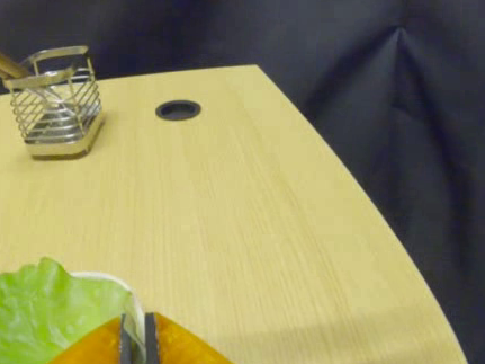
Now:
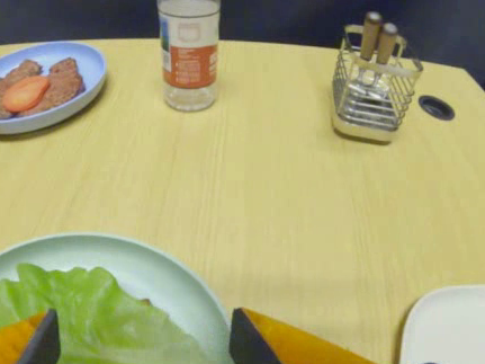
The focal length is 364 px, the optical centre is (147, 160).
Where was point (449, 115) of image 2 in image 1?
[193, 115]
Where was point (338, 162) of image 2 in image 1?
[15, 182]
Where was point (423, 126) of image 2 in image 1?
[144, 132]
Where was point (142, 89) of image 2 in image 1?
out of view
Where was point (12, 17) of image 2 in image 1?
out of view
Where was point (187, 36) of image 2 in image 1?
out of view
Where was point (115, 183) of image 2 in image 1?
out of view
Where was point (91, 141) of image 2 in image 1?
out of view
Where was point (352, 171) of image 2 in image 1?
[22, 189]
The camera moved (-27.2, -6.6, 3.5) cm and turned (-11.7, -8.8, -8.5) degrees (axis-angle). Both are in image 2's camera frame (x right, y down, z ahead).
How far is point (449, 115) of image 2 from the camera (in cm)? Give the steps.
Match in image 1: (193, 115)
Lens distortion: too large to triangulate
Depth by eye ≈ 36.3 cm
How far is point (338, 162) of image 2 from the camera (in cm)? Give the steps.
Match in image 1: (15, 182)
Lens distortion: too large to triangulate
Depth by eye ≈ 33.2 cm
